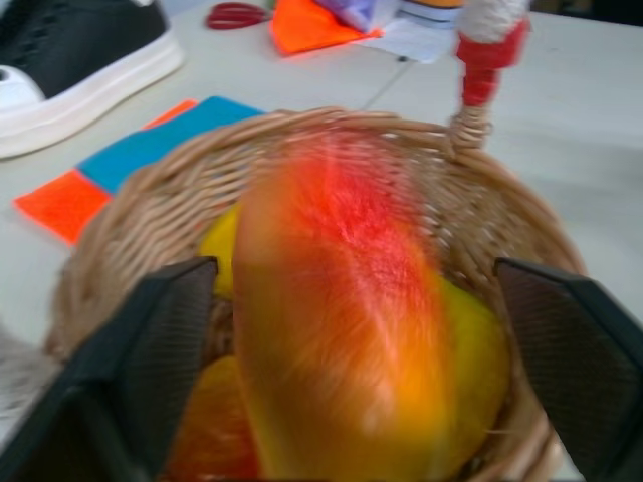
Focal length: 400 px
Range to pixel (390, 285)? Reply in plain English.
About 3.9 in.
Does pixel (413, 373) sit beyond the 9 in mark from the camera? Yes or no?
No
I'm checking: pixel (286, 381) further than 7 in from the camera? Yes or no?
No
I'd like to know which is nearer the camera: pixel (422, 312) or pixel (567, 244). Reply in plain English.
Should be pixel (422, 312).
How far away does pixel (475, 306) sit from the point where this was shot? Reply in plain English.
6.8 in, roughly.
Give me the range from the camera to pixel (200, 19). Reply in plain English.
Estimated at 23.7 in.
